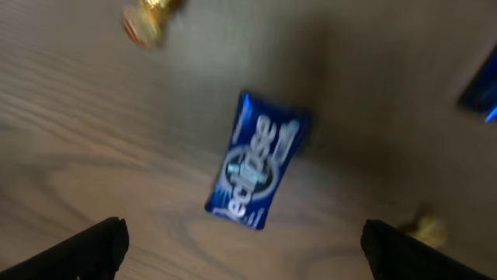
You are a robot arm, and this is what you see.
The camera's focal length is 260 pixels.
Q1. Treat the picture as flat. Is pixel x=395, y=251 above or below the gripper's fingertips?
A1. below

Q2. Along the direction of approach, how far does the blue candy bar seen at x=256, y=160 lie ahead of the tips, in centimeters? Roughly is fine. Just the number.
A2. 4

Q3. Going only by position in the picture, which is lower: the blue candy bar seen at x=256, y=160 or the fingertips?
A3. the fingertips

